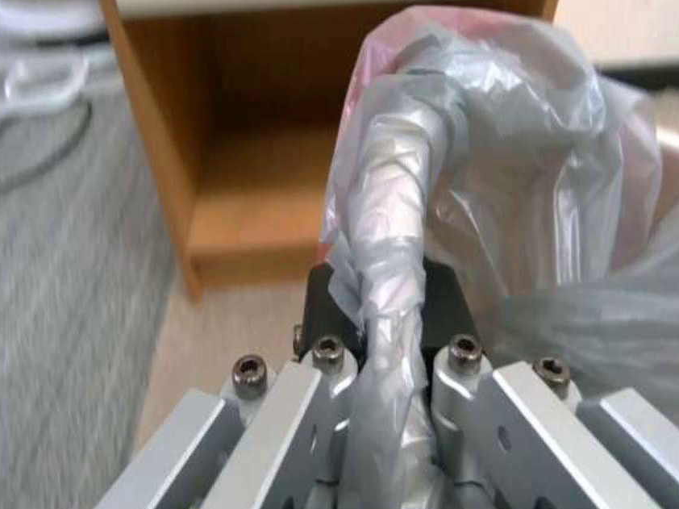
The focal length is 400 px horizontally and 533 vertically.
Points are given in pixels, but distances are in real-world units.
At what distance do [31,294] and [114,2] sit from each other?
1.189 ft

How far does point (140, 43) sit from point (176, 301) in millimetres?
245

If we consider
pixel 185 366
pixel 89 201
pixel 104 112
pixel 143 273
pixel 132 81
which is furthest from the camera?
pixel 104 112

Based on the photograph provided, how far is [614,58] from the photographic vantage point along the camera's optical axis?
0.760 meters

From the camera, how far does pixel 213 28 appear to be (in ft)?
1.980

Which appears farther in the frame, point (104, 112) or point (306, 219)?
point (104, 112)

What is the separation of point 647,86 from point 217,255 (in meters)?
0.903

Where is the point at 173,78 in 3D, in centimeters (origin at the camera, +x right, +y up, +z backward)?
(-18.6, 14.8, -44.0)

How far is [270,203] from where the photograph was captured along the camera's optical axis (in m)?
0.509

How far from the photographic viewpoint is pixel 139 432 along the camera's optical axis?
414 millimetres

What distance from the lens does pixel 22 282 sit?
1.749 feet

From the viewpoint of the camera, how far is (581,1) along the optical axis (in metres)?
0.694

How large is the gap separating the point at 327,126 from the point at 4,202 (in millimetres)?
531

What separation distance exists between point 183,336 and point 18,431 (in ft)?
0.579

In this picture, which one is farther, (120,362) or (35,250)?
(35,250)

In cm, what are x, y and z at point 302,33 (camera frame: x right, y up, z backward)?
(-5.8, 26.3, -62.2)

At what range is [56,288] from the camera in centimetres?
52.7

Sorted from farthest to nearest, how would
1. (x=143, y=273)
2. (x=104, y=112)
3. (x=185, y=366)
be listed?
(x=104, y=112)
(x=143, y=273)
(x=185, y=366)

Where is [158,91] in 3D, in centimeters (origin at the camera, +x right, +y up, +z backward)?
(-18.3, 12.4, -39.5)

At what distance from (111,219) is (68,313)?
143 millimetres

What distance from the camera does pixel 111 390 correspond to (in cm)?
44.1

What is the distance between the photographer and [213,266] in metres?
0.489

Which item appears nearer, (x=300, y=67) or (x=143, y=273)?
(x=143, y=273)
